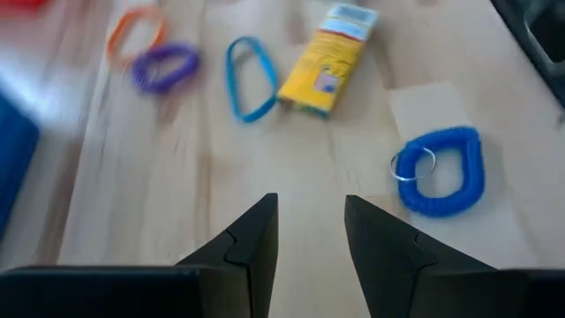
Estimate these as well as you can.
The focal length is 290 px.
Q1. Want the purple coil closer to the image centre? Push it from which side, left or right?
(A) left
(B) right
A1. A

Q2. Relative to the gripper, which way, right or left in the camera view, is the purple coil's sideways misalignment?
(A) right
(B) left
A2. B

